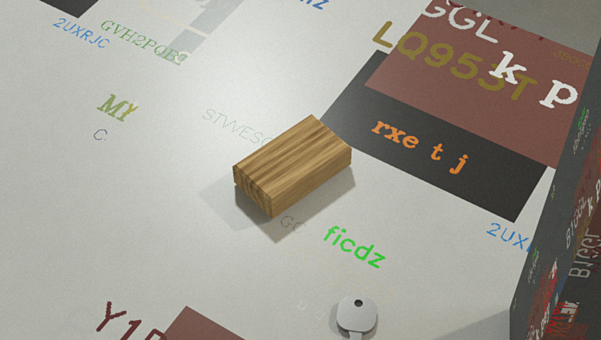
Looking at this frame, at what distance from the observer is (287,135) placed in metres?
0.47

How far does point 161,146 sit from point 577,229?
25.6 centimetres

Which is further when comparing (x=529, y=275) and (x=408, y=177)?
(x=408, y=177)

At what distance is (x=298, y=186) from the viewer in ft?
1.49

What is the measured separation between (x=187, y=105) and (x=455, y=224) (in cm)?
16.2

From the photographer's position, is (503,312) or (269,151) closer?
(503,312)

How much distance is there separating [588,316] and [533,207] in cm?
14.7

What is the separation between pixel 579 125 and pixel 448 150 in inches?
6.96

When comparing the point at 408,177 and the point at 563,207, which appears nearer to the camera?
the point at 563,207

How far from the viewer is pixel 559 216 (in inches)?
12.85

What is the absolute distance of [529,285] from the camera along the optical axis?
1.229ft

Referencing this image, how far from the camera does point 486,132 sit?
1.615 feet

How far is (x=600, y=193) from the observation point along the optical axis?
267mm

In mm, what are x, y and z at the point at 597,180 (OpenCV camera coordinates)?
(89, 3, 273)

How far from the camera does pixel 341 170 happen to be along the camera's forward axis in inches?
18.68

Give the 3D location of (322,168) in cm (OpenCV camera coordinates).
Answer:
(1.1, -0.1, 45.9)

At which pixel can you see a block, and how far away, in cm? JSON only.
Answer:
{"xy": [292, 166], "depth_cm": 45.9}

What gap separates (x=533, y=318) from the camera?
0.36m
